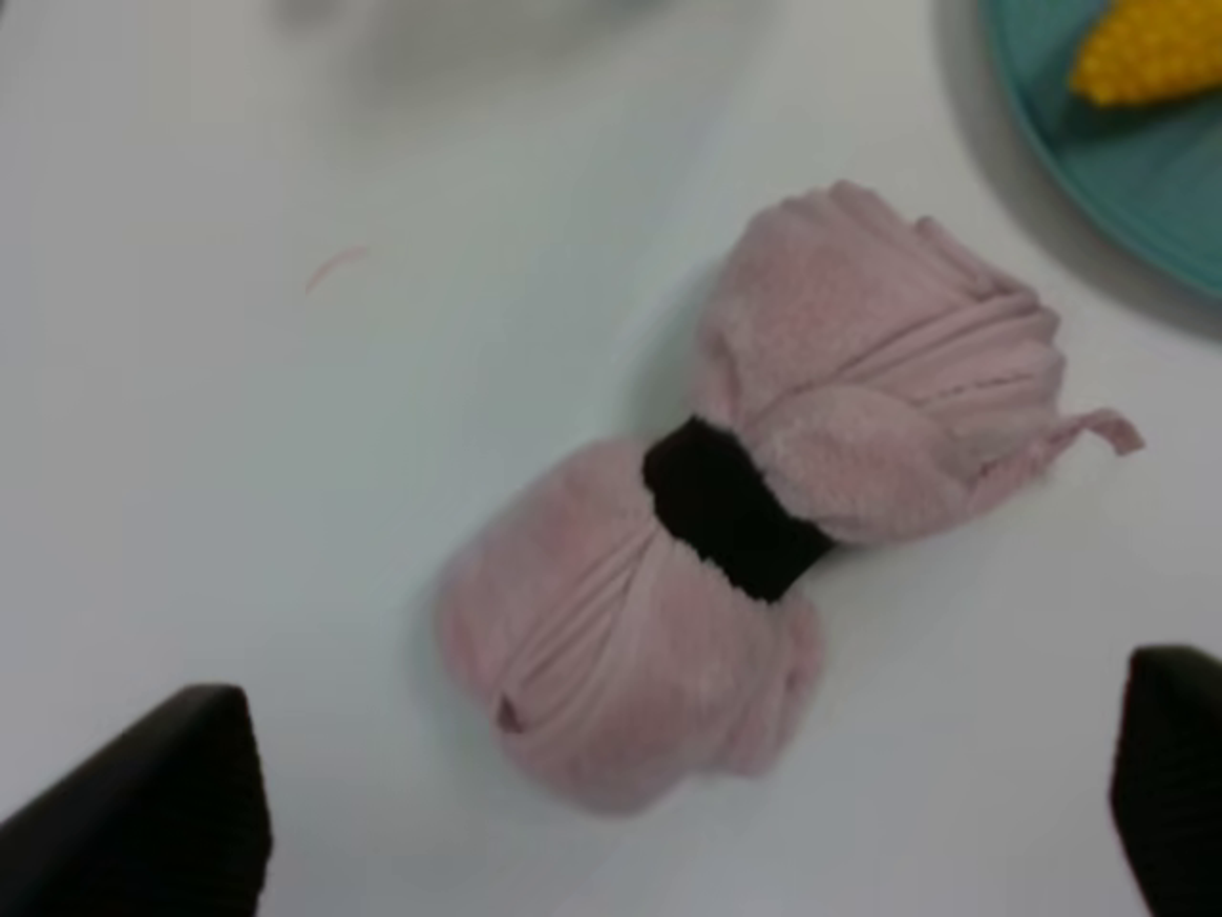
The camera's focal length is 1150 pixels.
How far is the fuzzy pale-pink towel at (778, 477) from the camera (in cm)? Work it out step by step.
Physical size ≈ 18.1 cm
Opposite edges: (493, 724), (1011, 277)
Apparent size = √((1011 - 493)² + (724 - 277)²) = 684 px
Depth = focal length · physical size / apparent size = 1150 · 18.1 / 684 = 30.4 cm
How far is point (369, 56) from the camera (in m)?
0.407
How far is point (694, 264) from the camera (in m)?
0.380
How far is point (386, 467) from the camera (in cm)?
41.6
